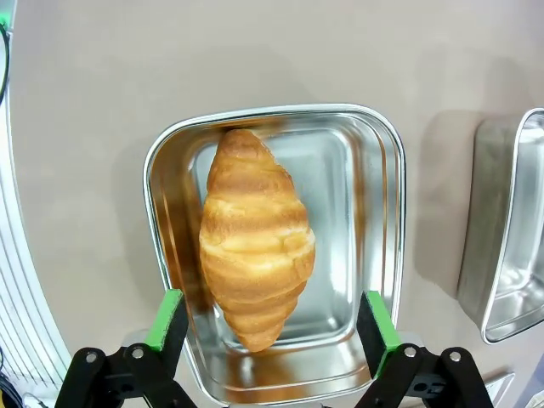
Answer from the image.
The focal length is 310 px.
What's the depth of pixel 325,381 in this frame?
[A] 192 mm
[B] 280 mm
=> A
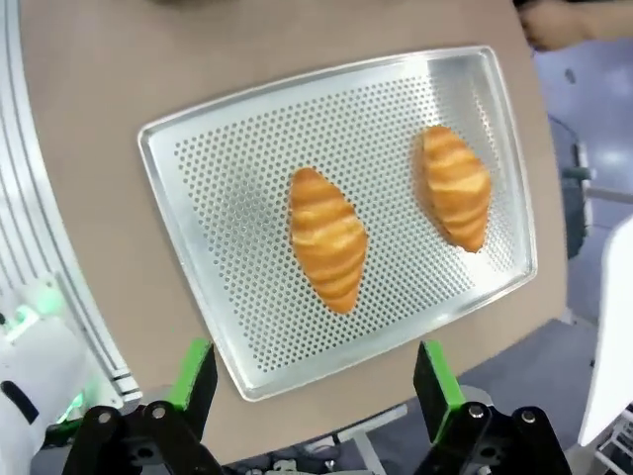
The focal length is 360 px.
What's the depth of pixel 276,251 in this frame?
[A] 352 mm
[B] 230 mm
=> A
